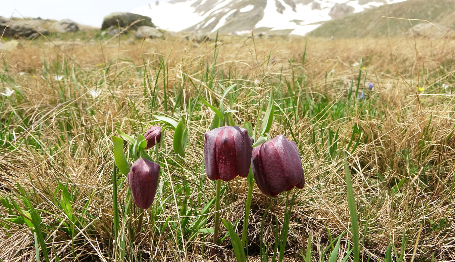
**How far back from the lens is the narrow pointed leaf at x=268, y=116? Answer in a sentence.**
I'd estimate 11.5in.

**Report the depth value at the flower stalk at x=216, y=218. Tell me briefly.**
Approximately 13.1in.

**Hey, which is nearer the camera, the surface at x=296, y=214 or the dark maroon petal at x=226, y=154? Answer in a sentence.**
The dark maroon petal at x=226, y=154 is closer.

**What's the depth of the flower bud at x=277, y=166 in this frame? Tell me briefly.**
Around 11.0in.

